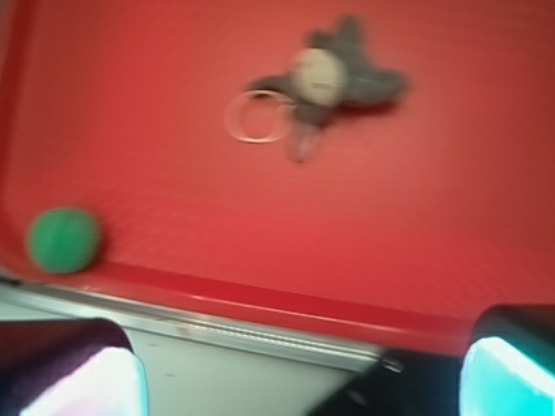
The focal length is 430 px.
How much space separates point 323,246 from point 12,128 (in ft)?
0.761

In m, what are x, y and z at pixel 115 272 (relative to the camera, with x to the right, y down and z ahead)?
(-0.105, 0.042, 0.281)

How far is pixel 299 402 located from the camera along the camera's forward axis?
28.2 centimetres

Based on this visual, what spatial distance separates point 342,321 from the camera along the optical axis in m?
0.266

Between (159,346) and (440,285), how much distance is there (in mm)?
188

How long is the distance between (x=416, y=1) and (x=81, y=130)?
0.793 feet

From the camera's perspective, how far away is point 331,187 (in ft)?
0.914

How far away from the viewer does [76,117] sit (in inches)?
11.58

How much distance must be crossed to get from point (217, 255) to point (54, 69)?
6.88 inches

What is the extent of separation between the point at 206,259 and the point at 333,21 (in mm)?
178

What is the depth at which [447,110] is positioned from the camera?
0.272 metres

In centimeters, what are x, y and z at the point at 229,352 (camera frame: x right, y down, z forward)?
(-3.2, 9.5, 28.7)

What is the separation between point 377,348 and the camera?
27.4cm

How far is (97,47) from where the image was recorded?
0.294 meters

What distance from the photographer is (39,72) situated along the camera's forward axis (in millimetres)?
298

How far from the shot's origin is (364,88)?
256 mm

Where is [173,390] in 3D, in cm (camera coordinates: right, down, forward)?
(-7.0, 12.2, 29.1)

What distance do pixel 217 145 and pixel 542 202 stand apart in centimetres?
21.3
